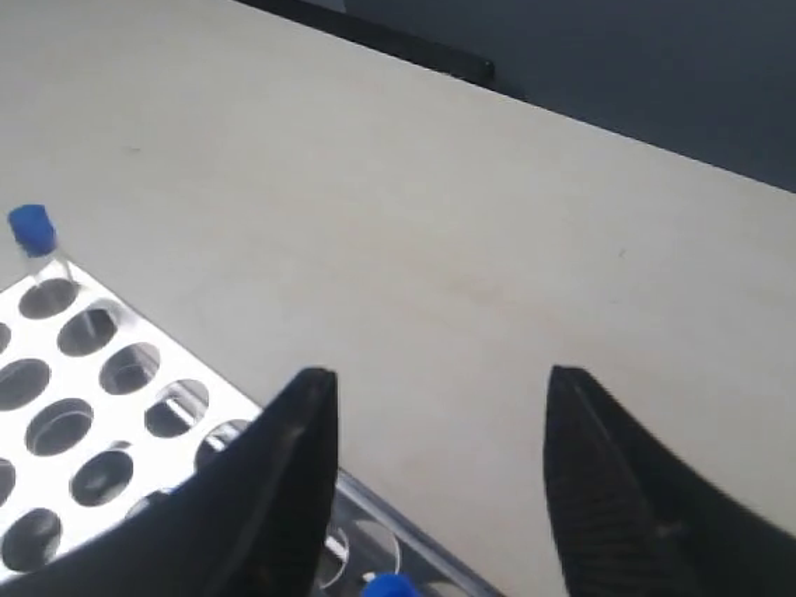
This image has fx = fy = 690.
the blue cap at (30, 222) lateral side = left
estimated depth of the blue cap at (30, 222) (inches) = 9.2
